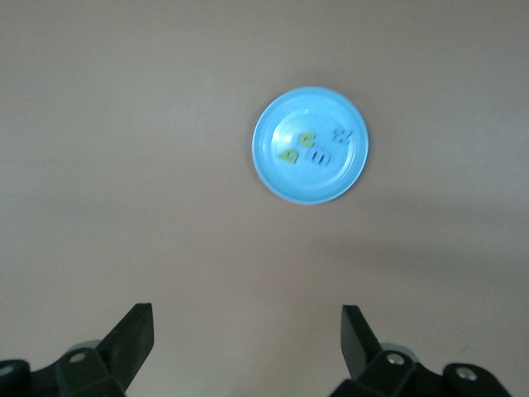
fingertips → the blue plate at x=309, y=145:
18in.
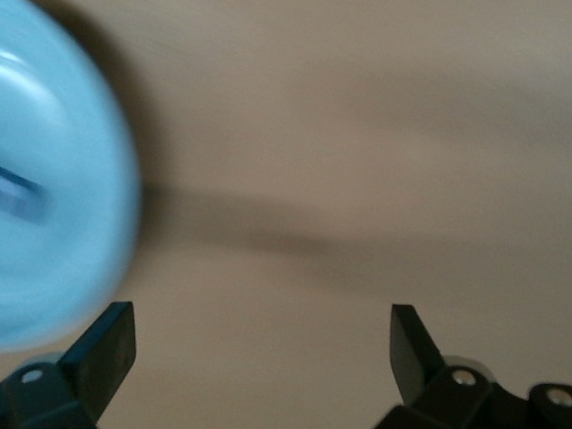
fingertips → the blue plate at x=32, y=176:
6in.
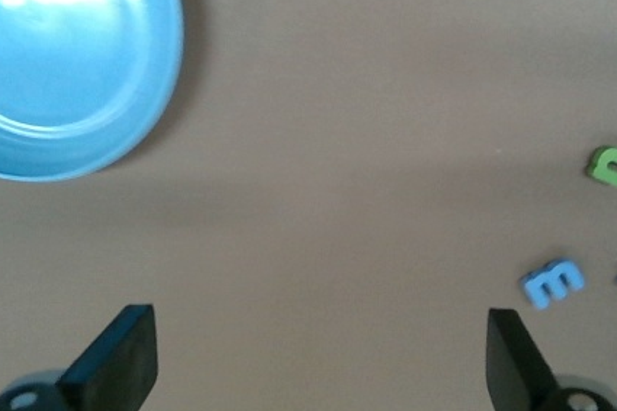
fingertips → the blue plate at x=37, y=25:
12in.
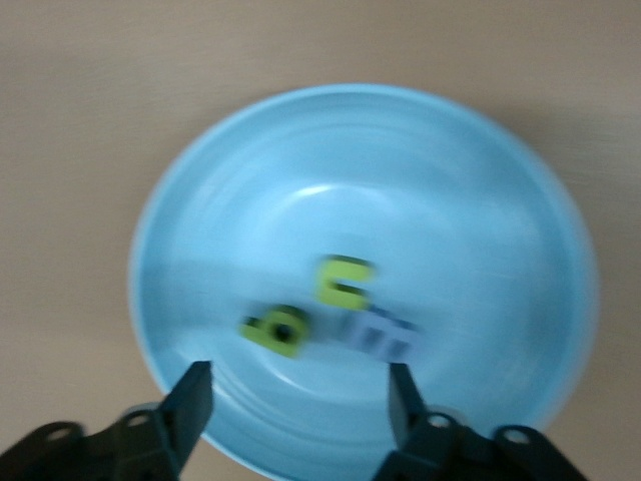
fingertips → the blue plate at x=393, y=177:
4in.
